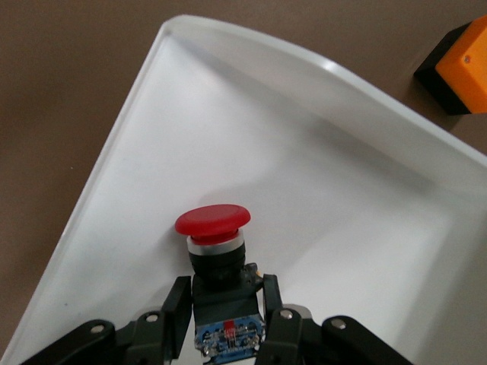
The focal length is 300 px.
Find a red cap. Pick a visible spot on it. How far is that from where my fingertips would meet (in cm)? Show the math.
Where the fingertips would meet: pixel (225, 290), depth ≈ 16.4 cm
Red cap: pixel (211, 224), depth ≈ 15.1 cm
Ahead = object depth − fingertip depth = 15.1 − 16.4 = -1.3 cm
Right of the fingertips ≈ -0.6 cm
Down from the fingertips ≈ -3.9 cm
Total distance = √(ahead² + right² + down²) = √((-1.3)² + (-0.6)² + (-3.9)²) = 4.2 cm
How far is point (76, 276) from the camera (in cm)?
16.9
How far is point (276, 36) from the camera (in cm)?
31.9
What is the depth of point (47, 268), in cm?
16.3
